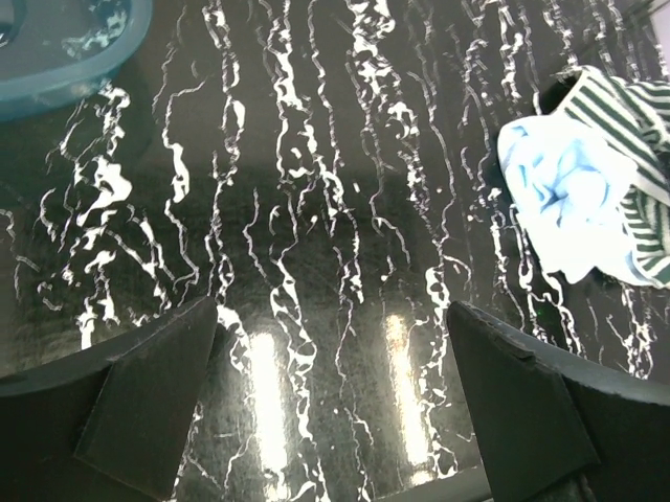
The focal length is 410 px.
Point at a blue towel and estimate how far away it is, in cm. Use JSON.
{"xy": [568, 182], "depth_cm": 45.8}
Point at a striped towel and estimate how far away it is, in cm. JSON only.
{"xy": [629, 112], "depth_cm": 53.8}
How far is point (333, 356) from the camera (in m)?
0.37
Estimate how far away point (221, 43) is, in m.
0.39
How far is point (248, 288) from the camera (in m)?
0.35
